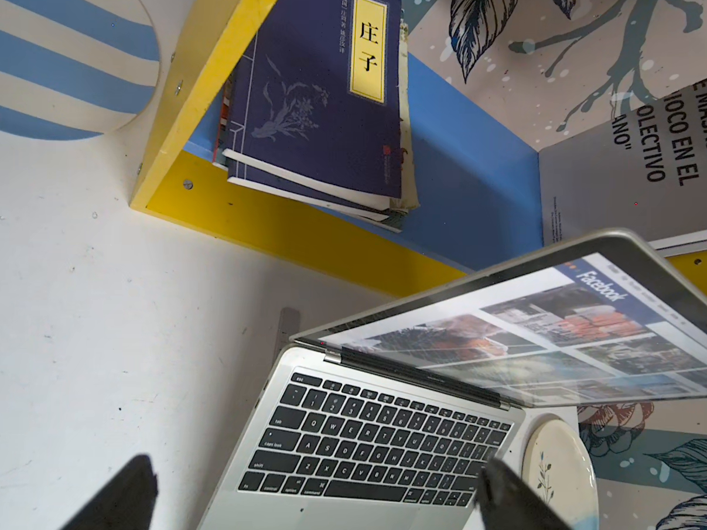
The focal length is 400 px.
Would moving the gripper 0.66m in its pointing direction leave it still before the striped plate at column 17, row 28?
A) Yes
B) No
B
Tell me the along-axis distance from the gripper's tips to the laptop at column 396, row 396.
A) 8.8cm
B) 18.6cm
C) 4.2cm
B
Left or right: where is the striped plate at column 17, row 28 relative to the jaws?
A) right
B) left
B
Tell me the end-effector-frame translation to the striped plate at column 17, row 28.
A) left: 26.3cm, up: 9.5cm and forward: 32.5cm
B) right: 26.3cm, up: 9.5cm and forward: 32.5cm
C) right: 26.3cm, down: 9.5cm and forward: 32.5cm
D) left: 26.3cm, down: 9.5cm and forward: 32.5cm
A
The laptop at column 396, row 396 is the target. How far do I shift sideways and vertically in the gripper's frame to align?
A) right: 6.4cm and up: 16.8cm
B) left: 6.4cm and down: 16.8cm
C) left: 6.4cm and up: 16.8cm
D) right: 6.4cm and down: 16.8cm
D
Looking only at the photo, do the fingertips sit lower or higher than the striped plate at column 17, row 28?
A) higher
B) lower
B
